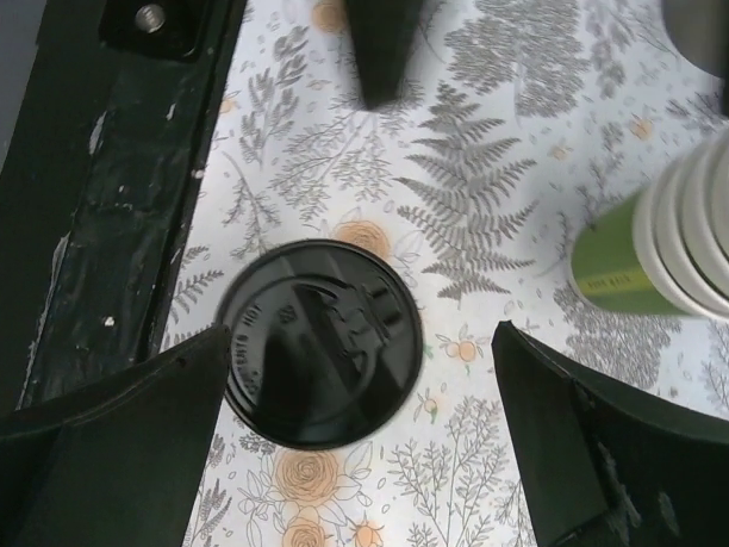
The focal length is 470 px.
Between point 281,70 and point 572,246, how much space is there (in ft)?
0.79

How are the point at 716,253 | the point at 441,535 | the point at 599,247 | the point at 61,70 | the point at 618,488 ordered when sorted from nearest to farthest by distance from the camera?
the point at 618,488
the point at 716,253
the point at 599,247
the point at 441,535
the point at 61,70

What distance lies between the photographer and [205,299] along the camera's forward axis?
306 millimetres

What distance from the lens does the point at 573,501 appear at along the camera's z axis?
0.09 m

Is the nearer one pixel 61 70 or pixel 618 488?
pixel 618 488

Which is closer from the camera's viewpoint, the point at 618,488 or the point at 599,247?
the point at 618,488

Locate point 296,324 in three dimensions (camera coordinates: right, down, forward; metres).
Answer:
(-0.028, 0.021, 0.190)

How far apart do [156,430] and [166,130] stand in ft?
0.92

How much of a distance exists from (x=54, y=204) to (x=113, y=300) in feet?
0.25

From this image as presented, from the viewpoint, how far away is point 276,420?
18.5 centimetres

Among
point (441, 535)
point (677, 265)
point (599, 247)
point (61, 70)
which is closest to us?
point (677, 265)

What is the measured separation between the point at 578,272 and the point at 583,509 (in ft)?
0.77

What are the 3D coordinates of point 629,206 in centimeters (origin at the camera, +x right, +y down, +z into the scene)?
(13.8, -3.5, 24.2)

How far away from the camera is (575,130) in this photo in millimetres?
337

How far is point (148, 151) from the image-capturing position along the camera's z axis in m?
0.32

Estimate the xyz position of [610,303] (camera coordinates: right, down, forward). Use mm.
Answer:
(150, 18, 283)

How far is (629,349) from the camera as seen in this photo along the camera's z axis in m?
0.31

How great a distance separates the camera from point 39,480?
0.207ft

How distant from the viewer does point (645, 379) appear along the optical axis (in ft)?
1.02

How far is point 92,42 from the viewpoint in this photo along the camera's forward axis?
33.1cm

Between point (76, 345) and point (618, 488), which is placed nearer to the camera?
point (618, 488)

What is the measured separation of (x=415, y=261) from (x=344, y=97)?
128 mm

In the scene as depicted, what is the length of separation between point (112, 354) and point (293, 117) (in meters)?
0.20
